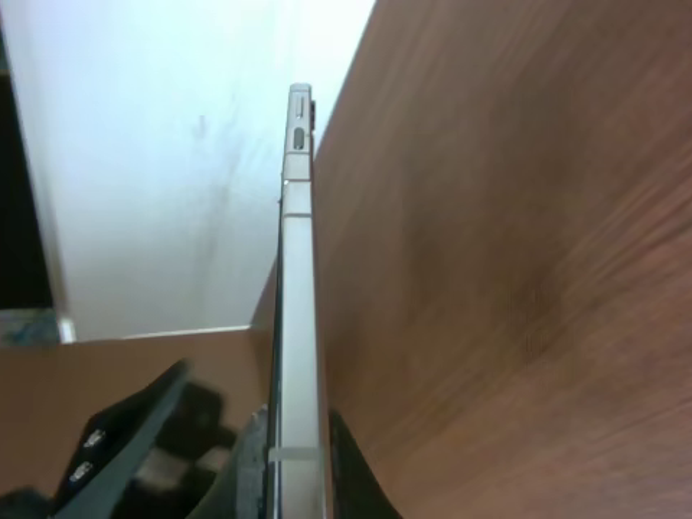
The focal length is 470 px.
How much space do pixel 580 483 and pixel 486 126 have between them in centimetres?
26.6

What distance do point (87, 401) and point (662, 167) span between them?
0.90 meters

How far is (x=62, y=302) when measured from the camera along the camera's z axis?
0.79m

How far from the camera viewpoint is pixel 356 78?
1.923 feet

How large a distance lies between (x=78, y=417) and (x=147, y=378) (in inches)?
5.36

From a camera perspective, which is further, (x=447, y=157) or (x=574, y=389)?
(x=447, y=157)

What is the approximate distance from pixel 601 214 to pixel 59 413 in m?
0.88

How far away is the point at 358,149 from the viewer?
584mm

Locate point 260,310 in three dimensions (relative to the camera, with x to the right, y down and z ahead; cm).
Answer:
(-18.0, 10.6, 96.4)

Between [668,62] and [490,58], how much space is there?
14.1 cm

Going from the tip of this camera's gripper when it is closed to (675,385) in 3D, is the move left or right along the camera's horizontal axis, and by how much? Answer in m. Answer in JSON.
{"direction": "right", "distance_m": 0.183}

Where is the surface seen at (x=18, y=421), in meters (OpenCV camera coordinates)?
(-0.565, 0.280, 0.755)

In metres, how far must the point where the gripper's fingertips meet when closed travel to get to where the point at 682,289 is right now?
0.25

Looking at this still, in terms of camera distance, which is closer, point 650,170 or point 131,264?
point 650,170

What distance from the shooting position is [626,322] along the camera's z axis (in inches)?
11.25

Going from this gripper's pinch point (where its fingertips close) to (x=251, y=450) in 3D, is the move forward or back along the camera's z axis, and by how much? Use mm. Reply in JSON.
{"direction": "back", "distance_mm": 23}

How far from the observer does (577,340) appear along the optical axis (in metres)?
0.31

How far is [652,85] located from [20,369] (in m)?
0.99

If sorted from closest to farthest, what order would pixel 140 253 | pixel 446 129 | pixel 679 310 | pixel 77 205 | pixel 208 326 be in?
pixel 679 310 < pixel 446 129 < pixel 77 205 < pixel 140 253 < pixel 208 326

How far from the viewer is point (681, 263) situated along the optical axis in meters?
0.26

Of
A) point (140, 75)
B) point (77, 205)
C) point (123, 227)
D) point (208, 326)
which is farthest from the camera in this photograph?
point (208, 326)

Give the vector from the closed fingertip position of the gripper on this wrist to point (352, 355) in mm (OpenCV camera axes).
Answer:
(15, 88, 507)

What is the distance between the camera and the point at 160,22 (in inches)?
19.04

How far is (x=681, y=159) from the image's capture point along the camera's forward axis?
0.854ft

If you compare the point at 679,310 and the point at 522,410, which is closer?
the point at 679,310

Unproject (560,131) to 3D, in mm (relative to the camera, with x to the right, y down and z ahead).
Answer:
(143, -86, 327)

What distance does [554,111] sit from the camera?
1.084ft
